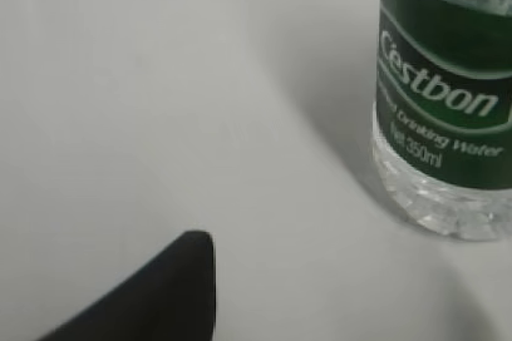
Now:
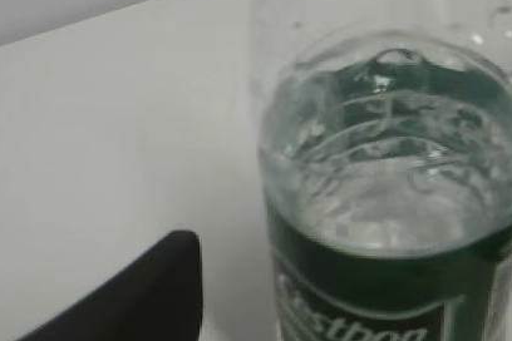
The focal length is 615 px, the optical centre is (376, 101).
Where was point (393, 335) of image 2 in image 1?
[467, 95]
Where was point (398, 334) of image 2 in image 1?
[471, 95]
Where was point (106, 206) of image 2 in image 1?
[218, 18]
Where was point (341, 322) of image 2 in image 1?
[425, 74]
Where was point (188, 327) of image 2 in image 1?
on the gripper
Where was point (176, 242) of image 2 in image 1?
on the gripper
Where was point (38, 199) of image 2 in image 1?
[161, 6]
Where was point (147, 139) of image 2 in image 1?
out of view
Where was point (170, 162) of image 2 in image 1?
out of view
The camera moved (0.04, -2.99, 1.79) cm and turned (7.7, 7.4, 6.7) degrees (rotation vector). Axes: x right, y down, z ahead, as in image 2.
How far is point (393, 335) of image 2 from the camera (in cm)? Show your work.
Match in image 1: (467, 95)
Lens distortion: small
With the camera's turn undone = (467, 95) rotated by (-7.7, -7.4, -6.7) degrees = (391, 172)
Shift in y = 172 − 335 = -163 px
Pixels from centre = 172 − 101 = 71 px
Depth = (focal length × move down − pixels from centre × move ahead) ÷ shift = (615 × (-2.99) − 71 × 1.79) ÷ (-163) = (-1838.85 − 127.09) ÷ (-163) = -1965.94 ÷ (-163) = 12.1 cm
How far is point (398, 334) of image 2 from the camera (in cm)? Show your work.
Match in image 1: (471, 95)
Lens distortion: small
With the camera's turn undone = (471, 95) rotated by (-7.7, -7.4, -6.7) degrees = (395, 171)
Shift in y = 171 − 334 = -163 px
Pixels from centre = 171 − 101 = 70 px
Depth = (focal length × move down − pixels from centre × move ahead) ÷ shift = (615 × (-2.99) − 70 × 1.79) ÷ (-163) = (-1838.85 − 125.3) ÷ (-163) = -1964.15 ÷ (-163) = 12.1 cm
